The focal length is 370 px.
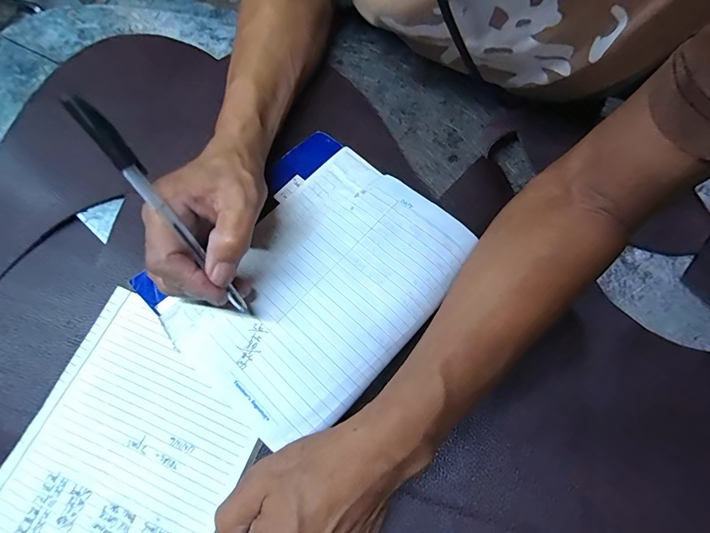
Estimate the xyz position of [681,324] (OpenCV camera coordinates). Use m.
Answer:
(0.253, 0.045, 0.289)

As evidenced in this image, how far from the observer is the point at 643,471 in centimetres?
24.9

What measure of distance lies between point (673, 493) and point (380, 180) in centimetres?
29.4

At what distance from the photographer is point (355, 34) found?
0.40 m

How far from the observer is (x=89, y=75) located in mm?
356

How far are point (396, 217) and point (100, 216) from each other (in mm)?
252

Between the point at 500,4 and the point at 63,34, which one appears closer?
the point at 500,4

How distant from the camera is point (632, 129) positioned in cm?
23.9

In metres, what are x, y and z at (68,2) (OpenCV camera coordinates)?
(-0.719, -0.662, 0.925)

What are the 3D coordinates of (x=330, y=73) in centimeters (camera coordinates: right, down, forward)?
(-2.5, -19.7, 38.0)

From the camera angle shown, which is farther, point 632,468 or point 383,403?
point 632,468

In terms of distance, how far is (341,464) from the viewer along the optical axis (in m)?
0.20

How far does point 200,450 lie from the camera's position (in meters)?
0.24

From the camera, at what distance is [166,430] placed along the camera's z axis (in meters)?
0.25

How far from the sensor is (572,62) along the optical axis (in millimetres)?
233

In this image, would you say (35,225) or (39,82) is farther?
(39,82)

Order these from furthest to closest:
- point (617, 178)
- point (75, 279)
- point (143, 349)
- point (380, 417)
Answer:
point (75, 279) > point (143, 349) > point (617, 178) > point (380, 417)

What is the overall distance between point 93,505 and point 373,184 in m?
0.30

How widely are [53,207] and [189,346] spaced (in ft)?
0.60

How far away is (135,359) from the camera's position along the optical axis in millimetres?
264

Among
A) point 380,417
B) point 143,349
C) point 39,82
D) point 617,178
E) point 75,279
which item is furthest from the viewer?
point 39,82

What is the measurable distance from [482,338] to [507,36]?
19.0 centimetres

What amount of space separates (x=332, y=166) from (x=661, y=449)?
322mm
